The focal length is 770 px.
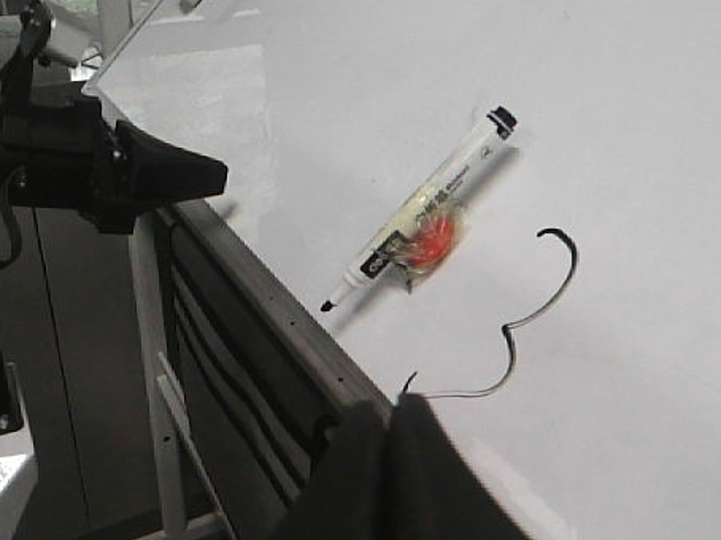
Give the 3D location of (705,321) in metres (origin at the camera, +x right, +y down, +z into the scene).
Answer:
(0.127, 0.019, 0.283)

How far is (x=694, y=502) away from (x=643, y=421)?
0.033 metres

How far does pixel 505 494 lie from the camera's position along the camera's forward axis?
306 mm

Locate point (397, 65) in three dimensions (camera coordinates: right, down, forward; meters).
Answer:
(0.025, -0.135, 0.511)

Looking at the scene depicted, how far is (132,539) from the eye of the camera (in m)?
1.361

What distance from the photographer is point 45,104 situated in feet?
1.513

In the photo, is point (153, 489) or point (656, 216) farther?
point (153, 489)

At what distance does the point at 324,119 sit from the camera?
54.5cm

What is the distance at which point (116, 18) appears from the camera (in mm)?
942

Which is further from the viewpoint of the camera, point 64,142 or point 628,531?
point 64,142

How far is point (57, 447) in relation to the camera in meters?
1.233

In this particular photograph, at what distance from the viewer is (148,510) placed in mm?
1356

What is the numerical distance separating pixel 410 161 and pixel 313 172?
9.2cm

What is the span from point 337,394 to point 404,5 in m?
0.297

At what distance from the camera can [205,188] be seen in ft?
1.702

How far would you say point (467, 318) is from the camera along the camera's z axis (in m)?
0.361

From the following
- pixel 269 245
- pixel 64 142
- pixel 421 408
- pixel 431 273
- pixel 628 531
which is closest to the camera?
pixel 421 408

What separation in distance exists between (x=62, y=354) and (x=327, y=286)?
0.853 meters

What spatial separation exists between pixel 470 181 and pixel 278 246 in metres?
0.156

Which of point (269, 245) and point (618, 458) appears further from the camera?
point (269, 245)

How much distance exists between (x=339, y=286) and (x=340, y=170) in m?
0.117

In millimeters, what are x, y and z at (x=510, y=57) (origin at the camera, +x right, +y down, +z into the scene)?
(84, -119, 431)

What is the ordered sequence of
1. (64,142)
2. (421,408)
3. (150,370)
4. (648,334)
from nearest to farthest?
1. (421,408)
2. (648,334)
3. (64,142)
4. (150,370)
